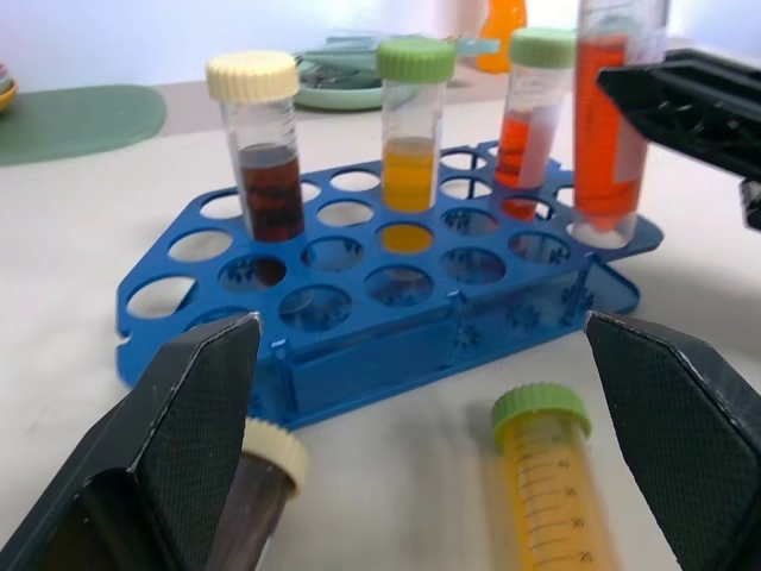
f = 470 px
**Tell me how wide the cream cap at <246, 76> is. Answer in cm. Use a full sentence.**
The width across the cream cap at <246, 76> works out to 3.3 centimeters.

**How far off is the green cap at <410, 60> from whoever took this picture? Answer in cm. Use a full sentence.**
From the lens, the green cap at <410, 60> is about 19.1 centimeters away.

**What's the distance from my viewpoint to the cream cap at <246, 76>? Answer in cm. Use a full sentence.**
The distance between the lens and the cream cap at <246, 76> is 17.1 centimeters.

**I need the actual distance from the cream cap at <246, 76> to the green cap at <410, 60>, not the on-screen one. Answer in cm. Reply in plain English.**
Straight-line distance, the cream cap at <246, 76> to the green cap at <410, 60>: 6.6 centimeters.

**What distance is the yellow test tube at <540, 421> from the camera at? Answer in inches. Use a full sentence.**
Looking through the camera, the yellow test tube at <540, 421> is about 6.4 inches away.

